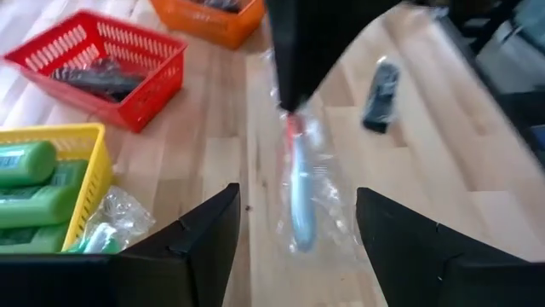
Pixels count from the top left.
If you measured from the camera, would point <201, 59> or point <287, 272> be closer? point <287, 272>
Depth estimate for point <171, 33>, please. 0.433 meters
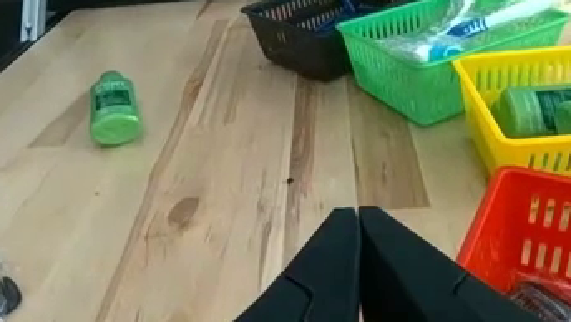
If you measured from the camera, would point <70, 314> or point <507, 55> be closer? point <70, 314>
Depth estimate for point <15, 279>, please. 0.323 meters
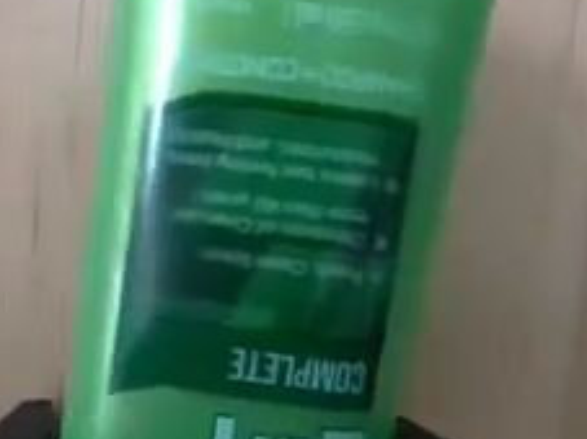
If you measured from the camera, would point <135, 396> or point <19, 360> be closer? point <135, 396>
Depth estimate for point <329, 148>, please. 0.077 meters
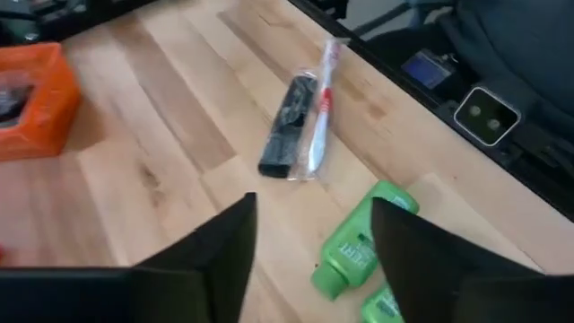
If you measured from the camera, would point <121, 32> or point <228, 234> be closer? point <228, 234>
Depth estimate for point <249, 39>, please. 0.394 meters
